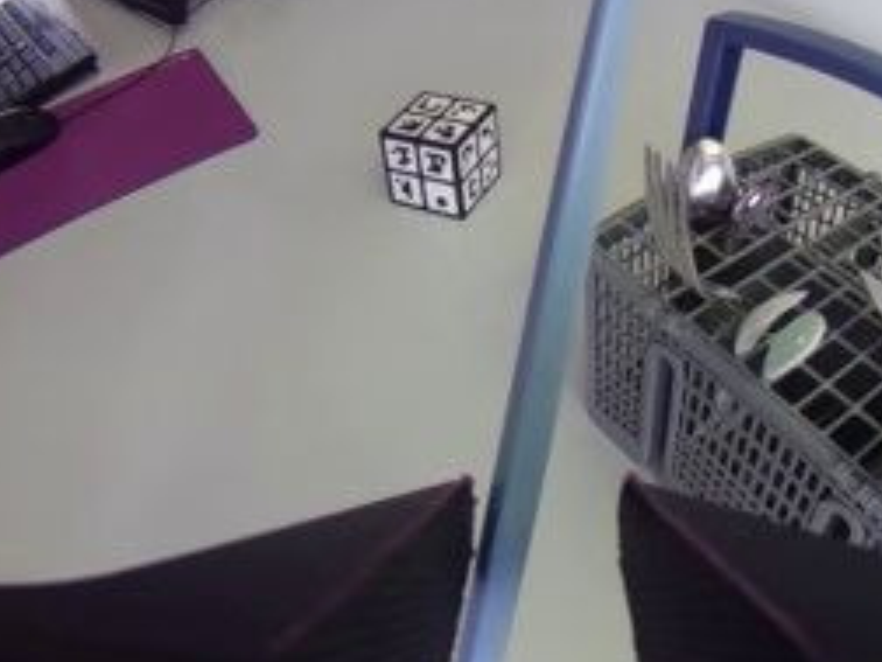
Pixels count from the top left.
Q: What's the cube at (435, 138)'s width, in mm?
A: 80 mm
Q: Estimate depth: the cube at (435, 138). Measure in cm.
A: 51.5 cm
